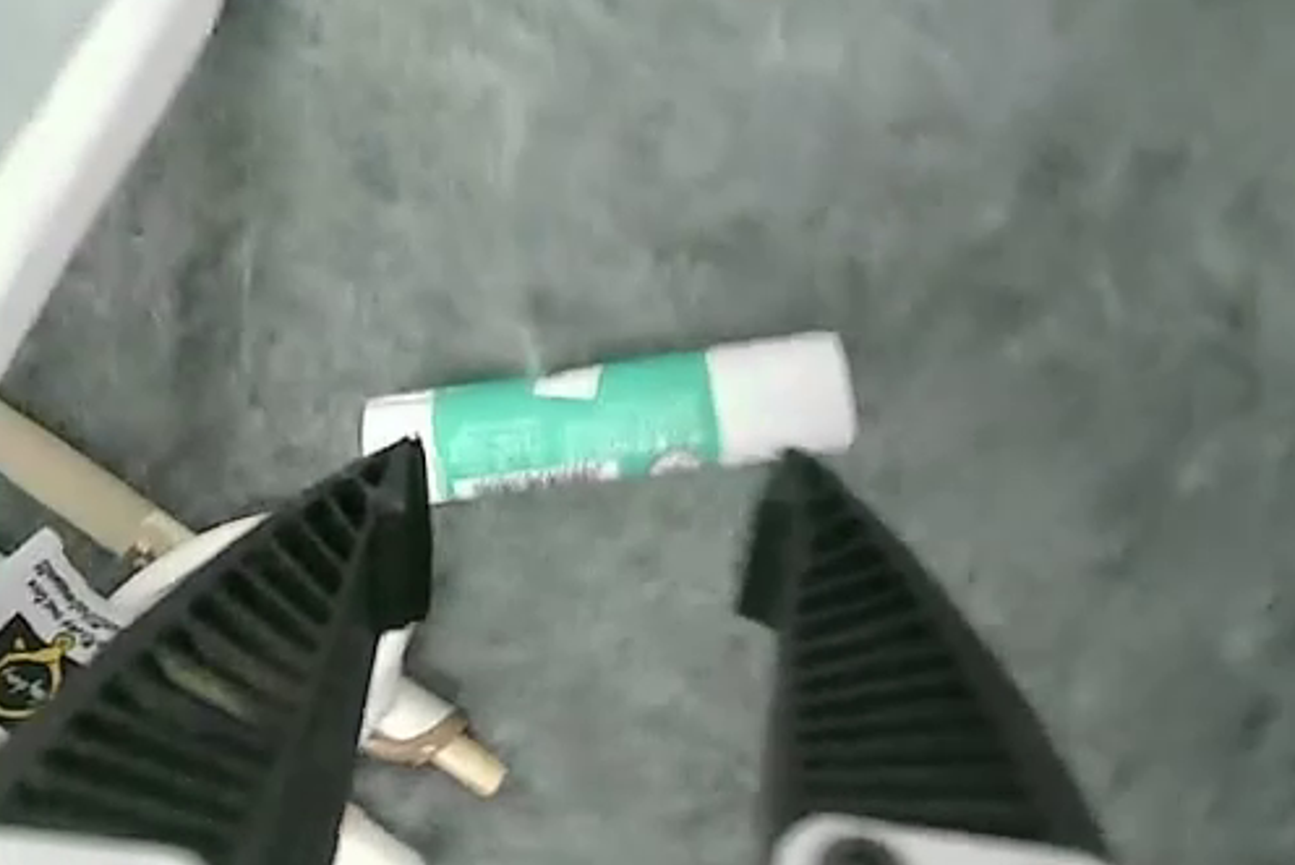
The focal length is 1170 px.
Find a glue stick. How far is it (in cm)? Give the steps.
Pixel: (737, 401)
Edge pixels: (599, 365), (615, 476)
Span in the image = √((615 − 599)² + (476 − 365)²) = 112 px
Physical span ≈ 1.9 cm
Depth = focal length × physical span ÷ span in the image = 1170 × 1.9 ÷ 112 = 19.8 cm
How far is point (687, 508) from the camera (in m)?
0.21
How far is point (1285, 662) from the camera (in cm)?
19.1
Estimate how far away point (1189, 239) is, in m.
0.20
